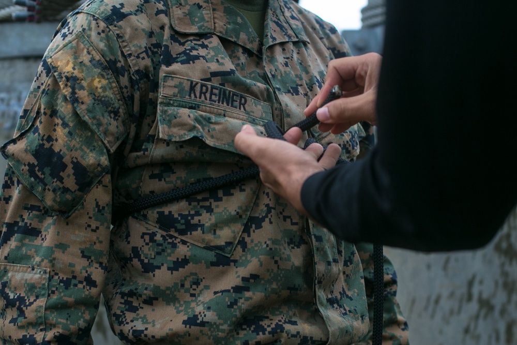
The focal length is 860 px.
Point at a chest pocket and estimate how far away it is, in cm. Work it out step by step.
Position in the image: (202, 159)
Edges: (200, 245), (203, 83)
Size in the image = √((203 - 200)² + (245 - 83)²) = 162 px
True size ≈ 19.0 cm
Distance from the camera = focal length · true size / size in the image = 860 · 19.0 / 162 = 100.9 cm
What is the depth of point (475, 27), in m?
0.692
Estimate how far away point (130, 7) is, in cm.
100.1
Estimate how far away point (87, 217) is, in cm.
98.1
